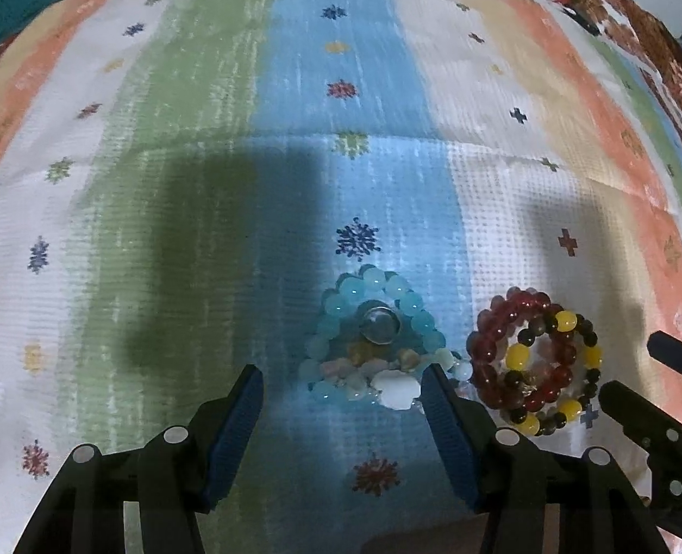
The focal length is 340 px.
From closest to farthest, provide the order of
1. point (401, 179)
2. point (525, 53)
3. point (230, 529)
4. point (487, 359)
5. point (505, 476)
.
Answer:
point (505, 476) < point (230, 529) < point (487, 359) < point (401, 179) < point (525, 53)

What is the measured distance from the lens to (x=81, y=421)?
11.5 centimetres

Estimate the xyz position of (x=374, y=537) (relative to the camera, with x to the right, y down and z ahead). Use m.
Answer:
(0.016, 0.125, 0.125)

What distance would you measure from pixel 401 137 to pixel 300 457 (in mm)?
183

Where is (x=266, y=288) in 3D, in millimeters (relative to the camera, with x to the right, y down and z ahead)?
(-35, 5, 154)

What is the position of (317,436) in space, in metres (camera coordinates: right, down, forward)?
(-0.011, 0.071, 0.137)

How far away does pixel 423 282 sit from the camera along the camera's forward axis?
16.5 cm

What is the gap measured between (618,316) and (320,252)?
21.3cm

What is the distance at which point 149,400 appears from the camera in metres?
0.13

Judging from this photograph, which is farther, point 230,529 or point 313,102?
point 313,102

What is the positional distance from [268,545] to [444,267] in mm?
164

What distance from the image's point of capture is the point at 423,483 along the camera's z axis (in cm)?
13.7

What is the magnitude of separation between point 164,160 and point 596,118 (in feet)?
1.29

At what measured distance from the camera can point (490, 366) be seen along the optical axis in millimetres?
154

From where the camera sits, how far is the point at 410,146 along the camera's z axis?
188mm

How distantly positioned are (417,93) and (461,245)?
11.8cm

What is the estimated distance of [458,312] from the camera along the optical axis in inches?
6.40

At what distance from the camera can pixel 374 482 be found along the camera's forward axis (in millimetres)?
134

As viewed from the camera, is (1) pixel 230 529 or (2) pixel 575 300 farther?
(2) pixel 575 300

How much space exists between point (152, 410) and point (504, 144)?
26.3 centimetres

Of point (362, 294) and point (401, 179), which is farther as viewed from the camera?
point (401, 179)

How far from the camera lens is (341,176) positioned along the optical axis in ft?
0.58

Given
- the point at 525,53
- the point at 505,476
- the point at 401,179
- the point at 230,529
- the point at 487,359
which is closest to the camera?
the point at 505,476
